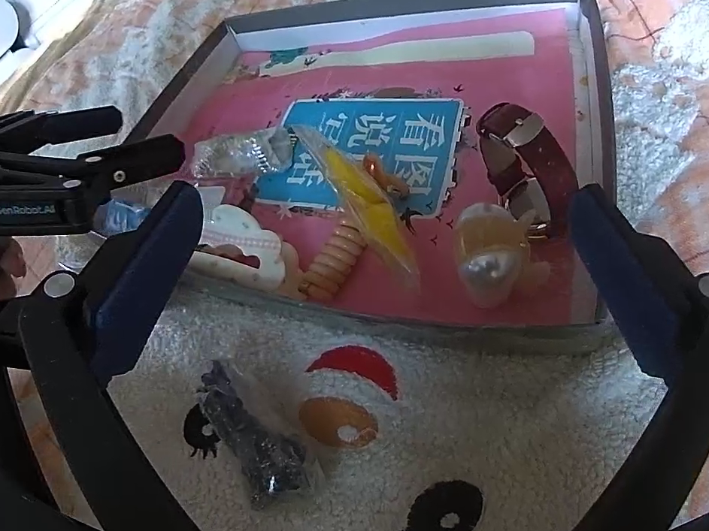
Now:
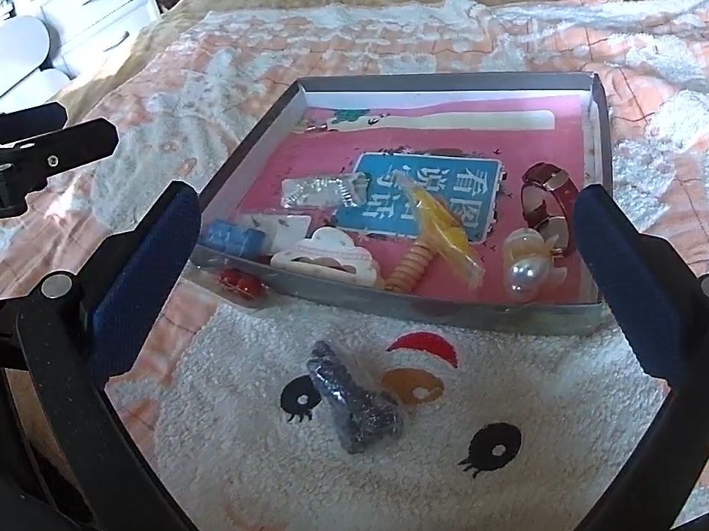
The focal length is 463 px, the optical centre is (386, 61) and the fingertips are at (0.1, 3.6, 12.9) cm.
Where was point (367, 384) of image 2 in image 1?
[270, 424]
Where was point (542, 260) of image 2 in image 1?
[511, 254]
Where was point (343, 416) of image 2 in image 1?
[243, 461]
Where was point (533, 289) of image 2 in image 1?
[501, 292]
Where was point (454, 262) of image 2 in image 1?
[384, 255]
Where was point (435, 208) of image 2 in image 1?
[355, 180]
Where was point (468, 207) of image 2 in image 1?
[418, 166]
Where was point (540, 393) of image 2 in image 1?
[511, 442]
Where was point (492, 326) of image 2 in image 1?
[445, 341]
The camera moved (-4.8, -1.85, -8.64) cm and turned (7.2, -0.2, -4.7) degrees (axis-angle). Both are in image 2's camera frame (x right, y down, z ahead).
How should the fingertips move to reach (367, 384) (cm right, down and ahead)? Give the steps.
Match in image 1: (270, 424)
Lens distortion: too large to triangulate
Depth ≈ 21.2 cm
Right of the camera ≈ -1.1 cm
Down from the camera ≈ 18.0 cm
From the fingertips = (right, down, depth) - fingertips = (-1.1, 18.0, 21.2) - (0.1, 3.6, 12.9) = (-1.2, 14.4, 8.3) cm
Between the fingers? no
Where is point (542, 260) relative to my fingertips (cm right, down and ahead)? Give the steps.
Match in image 1: (511, 254)
Lens distortion: too large to triangulate
Depth ≈ 23.0 cm
Right of the camera ≈ 8.7 cm
Down from the camera ≈ 11.1 cm
From the fingertips = (right, down, depth) - fingertips = (8.7, 11.1, 23.0) - (0.1, 3.6, 12.9) = (8.6, 7.5, 10.1) cm
Between the fingers? no
